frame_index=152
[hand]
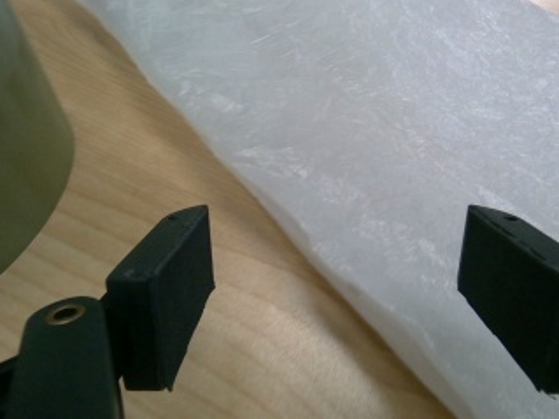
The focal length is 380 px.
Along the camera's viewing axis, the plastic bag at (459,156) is 17.2 cm out.
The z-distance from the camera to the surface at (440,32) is 23.1 cm.
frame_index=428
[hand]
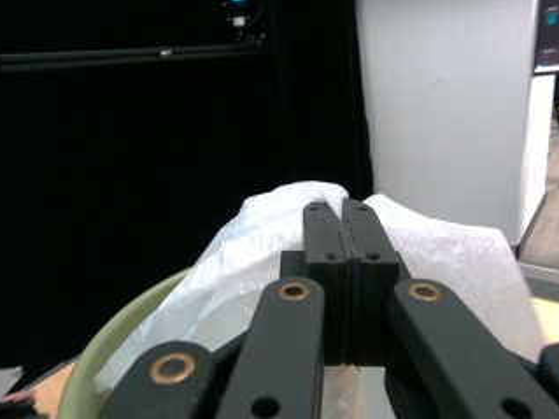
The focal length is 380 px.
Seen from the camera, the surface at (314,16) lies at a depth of 150.5 cm.
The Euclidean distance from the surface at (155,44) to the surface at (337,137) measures 80.4 cm.
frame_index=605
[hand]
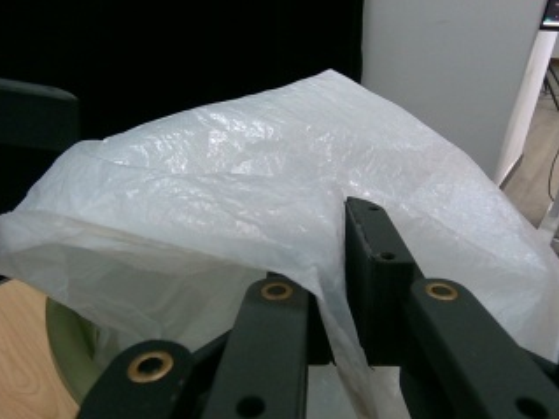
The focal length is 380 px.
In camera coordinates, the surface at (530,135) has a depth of 262.4 cm.
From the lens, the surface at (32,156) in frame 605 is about 105.2 cm away.
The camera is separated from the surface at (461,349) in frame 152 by 12.4 cm.
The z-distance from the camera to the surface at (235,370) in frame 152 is 12.6 cm.
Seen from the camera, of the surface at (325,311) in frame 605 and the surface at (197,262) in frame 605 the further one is the surface at (197,262) in frame 605.
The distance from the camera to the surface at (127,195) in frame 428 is 124.6 cm.
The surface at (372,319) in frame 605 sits 7.5 cm from the camera.
